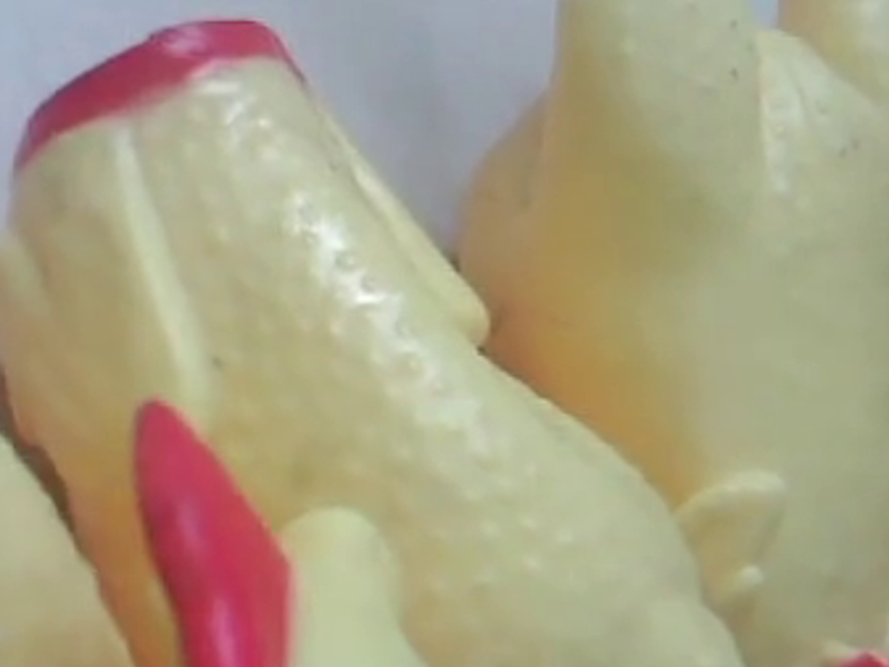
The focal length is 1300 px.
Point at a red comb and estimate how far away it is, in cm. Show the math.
Location: (170, 56)
Endpoints: (26, 123), (272, 34)
Apparent size = √((272 - 26)² + (123 - 34)²) = 262 px
True size ≈ 3.7 cm
Distance from the camera = focal length × true size / apparent size = 1300 × 3.7 / 262 = 18.4 cm
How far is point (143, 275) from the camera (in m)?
0.169
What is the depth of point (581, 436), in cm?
18.1
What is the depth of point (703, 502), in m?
0.205
